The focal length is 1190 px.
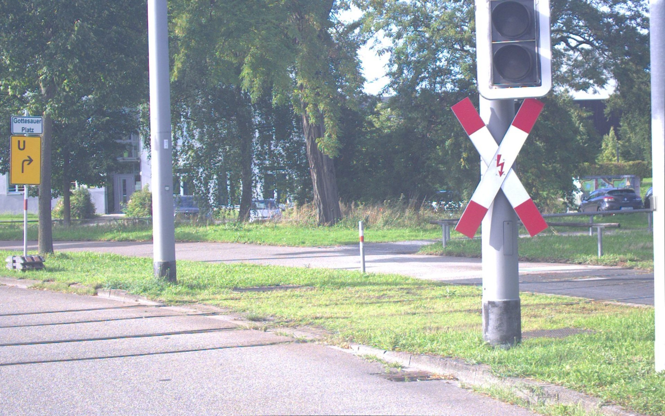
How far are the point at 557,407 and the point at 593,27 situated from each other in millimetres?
32019

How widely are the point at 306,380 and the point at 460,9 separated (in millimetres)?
30844

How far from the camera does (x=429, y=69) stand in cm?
3679

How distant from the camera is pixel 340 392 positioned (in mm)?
9060

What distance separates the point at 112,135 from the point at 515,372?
29556 millimetres

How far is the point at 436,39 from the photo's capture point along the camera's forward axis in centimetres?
3730

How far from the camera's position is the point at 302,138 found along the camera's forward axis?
132 ft

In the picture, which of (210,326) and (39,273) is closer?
(210,326)

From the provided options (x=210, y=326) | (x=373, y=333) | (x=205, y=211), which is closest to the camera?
(x=373, y=333)

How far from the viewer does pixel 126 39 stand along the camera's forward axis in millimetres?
22679

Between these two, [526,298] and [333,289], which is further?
[333,289]

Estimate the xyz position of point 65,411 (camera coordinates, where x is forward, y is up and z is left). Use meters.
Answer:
(8.43, -1.47, 1.88)

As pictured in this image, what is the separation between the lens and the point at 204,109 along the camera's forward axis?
38621mm

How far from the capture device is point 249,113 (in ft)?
136

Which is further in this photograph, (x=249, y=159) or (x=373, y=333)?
(x=249, y=159)

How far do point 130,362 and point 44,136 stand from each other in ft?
39.3

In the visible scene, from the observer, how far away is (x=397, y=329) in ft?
41.4

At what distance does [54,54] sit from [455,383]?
15.0 m

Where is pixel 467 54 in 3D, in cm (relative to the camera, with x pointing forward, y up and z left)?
(3682, 460, -425)

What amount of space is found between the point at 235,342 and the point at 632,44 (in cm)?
2844

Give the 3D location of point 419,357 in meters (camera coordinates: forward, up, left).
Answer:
(10.42, -1.34, -0.78)

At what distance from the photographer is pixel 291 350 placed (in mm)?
11378

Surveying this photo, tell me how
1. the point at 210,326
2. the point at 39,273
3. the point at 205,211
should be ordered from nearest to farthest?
the point at 210,326 → the point at 39,273 → the point at 205,211
